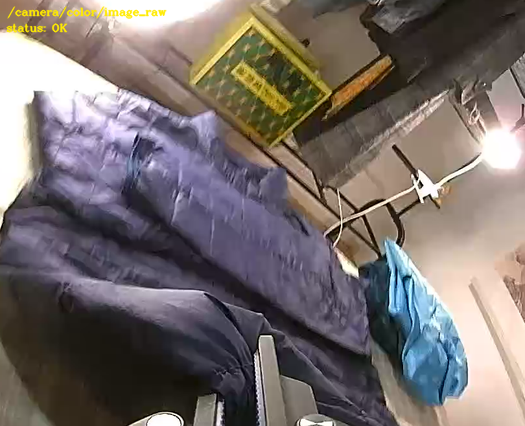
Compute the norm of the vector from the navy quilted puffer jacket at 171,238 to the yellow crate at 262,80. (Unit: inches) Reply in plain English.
They're about 31.7 inches apart.
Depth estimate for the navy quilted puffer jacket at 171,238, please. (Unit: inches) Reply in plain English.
16.6 inches.
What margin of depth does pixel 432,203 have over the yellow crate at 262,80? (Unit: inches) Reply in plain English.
Roughly 34.4 inches farther from the camera.
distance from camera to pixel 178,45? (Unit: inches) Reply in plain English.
About 44.6 inches.
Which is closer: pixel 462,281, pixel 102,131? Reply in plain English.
Pixel 102,131, by the look of it.
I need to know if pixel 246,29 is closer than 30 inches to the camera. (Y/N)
N.
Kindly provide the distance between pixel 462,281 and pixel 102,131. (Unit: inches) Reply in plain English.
Roughly 63.7 inches in a straight line.
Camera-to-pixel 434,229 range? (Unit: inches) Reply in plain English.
Roughly 74.2 inches from the viewpoint.
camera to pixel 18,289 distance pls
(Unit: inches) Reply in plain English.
I'd estimate 9.8 inches.
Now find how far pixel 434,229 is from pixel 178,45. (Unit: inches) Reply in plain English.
Roughly 57.5 inches in a straight line.
